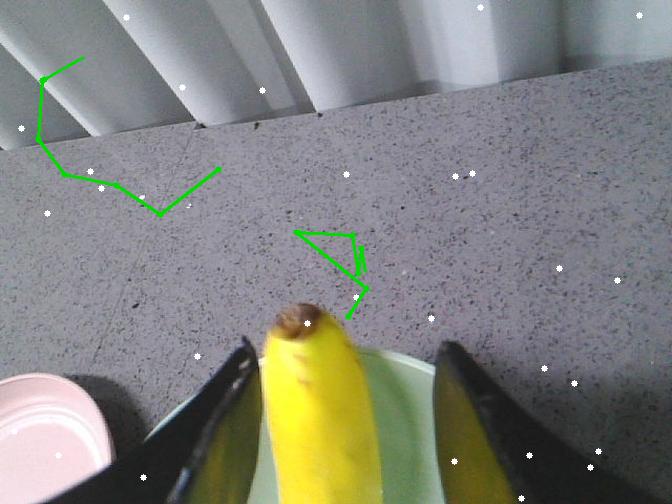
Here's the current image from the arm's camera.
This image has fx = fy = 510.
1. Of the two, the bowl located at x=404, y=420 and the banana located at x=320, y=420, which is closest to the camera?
banana
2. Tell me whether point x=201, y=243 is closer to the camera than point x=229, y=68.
Yes.
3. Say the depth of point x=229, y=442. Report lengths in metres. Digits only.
0.087
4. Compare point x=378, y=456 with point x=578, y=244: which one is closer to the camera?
point x=378, y=456
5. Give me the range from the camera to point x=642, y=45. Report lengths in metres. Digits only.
0.380
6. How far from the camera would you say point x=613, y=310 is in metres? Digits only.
0.276
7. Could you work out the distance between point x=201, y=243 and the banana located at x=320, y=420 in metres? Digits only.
0.318
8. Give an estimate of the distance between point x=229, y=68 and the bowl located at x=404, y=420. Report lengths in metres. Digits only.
0.381
